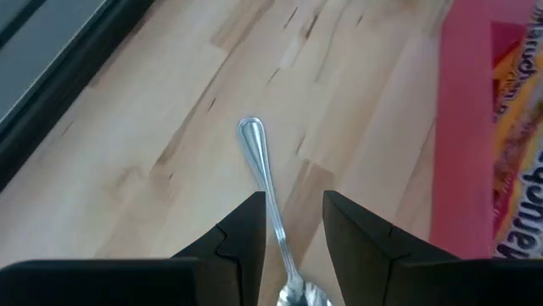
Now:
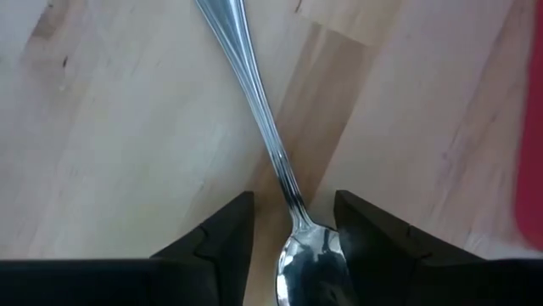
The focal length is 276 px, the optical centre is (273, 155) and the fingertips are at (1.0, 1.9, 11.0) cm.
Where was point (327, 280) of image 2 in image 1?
out of view
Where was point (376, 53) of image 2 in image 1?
[340, 179]
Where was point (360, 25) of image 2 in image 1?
[331, 162]
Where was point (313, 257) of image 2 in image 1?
[296, 298]
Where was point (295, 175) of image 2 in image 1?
[290, 248]
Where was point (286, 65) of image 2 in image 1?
[289, 182]
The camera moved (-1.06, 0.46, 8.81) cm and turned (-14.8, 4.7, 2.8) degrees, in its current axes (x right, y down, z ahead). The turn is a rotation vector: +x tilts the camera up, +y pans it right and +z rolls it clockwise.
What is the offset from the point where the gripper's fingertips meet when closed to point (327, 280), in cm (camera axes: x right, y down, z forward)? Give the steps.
Match in image 1: out of view, so can't triangulate
Estimated depth ≈ 10.2 cm
Right of the camera = (x − centre x) × depth / focal length = (327 − 273) × 10.2 / 276 = 2.0 cm
Down from the camera = (y − centre y) × depth / focal length = (280 − 155) × 10.2 / 276 = 4.6 cm
From the fingertips = (right, down, depth) − fingertips = (2.0, 4.6, 10.2) − (1.0, 1.9, 11.0) = (1.0, 2.7, -0.8) cm
If I closed now, would that point be between the fingertips? no
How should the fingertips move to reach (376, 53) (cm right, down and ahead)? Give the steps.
Match in image 1: (340, 179)
Lens distortion: small
With the camera's turn undone = (340, 179) rotated by (14.8, -4.7, -2.8) degrees = (316, 105)
Shift in x = 316 − 376 = -60 px
Pixels from centre = 316 − 273 = 43 px
Depth = (focal length × move right − pixels from centre × move ahead) / shift = (276 × (-1.06) − 43 × 8.81) / (-60) = (-292.56 − 378.83) / (-60) = -671.39 / (-60) = 11.2 cm
Right of the camera = (x − centre x) × depth / focal length = (376 − 273) × 11.2 / 276 = 4.2 cm
Down from the camera = (y − centre y) × depth / focal length = (53 − 155) × 11.2 / 276 = -4.1 cm
From the fingertips = (right, down, depth) − fingertips = (4.2, -4.1, 11.2) − (1.0, 1.9, 11.0) = (3.2, -6.0, 0.2) cm
If I closed now, would that point be between the fingertips? no
